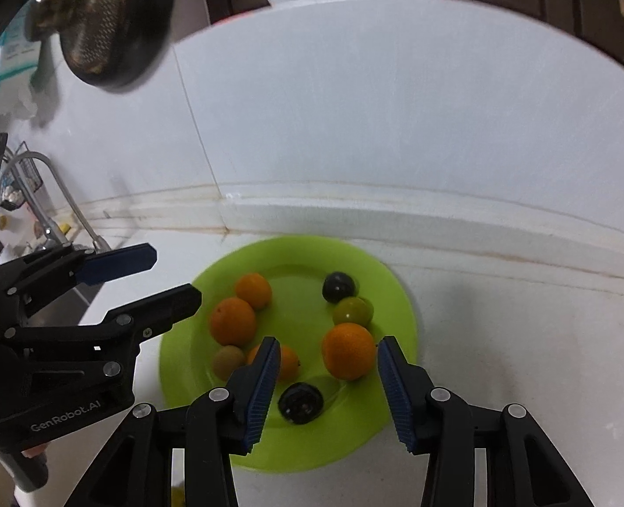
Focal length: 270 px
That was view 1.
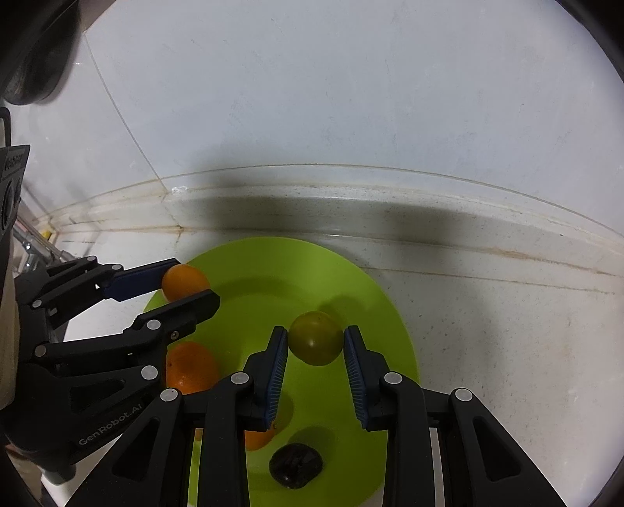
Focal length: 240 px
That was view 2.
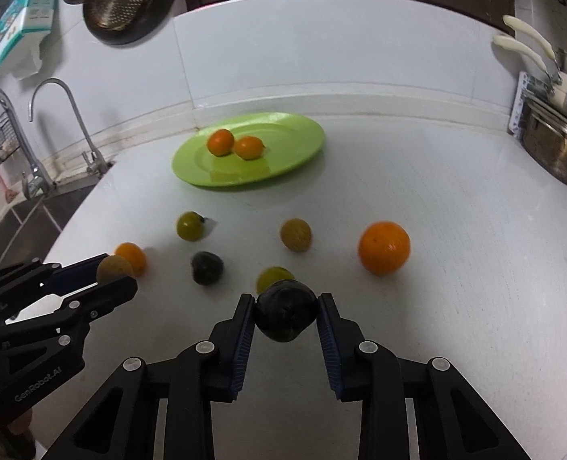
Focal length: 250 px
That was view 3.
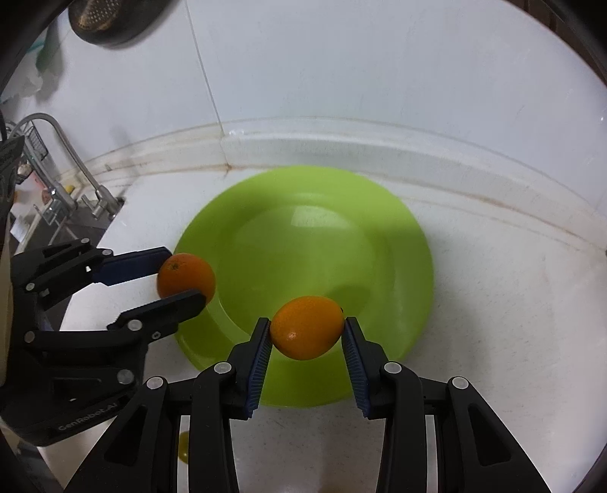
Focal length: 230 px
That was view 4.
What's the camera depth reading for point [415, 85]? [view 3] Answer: 375 millimetres
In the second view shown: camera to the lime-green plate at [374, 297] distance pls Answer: 153 millimetres
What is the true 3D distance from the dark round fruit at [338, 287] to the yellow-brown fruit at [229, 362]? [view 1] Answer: 106 millimetres
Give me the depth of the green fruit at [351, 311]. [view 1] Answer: 199 millimetres
